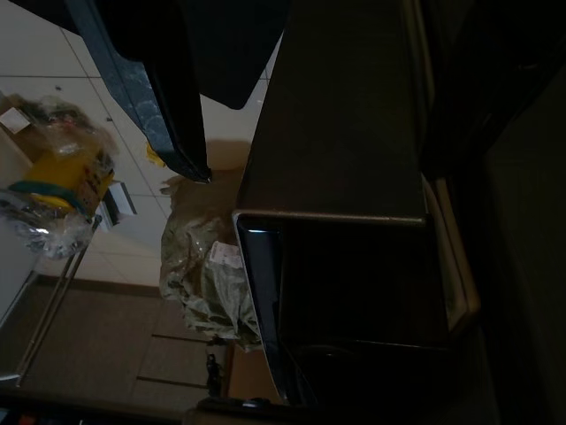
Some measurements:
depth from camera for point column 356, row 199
Approx. 9.2 centimeters.
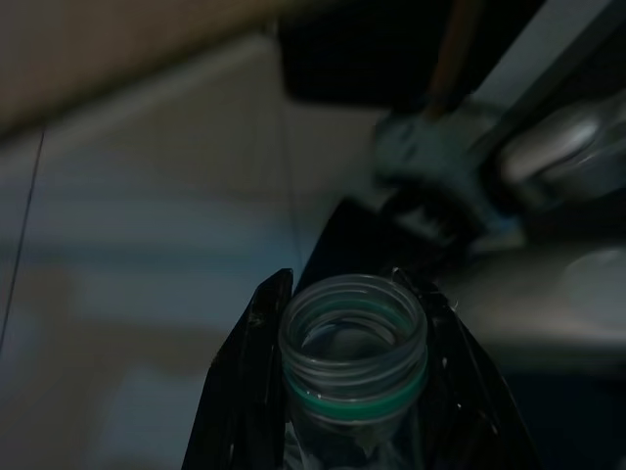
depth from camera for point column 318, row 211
Approx. 97.7 centimeters.
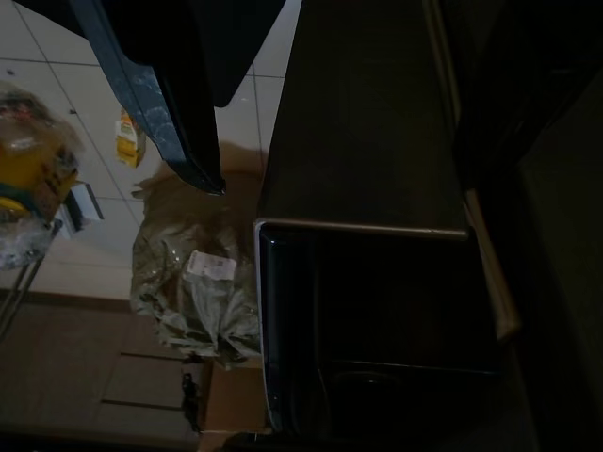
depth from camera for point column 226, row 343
Approx. 112.1 centimeters.
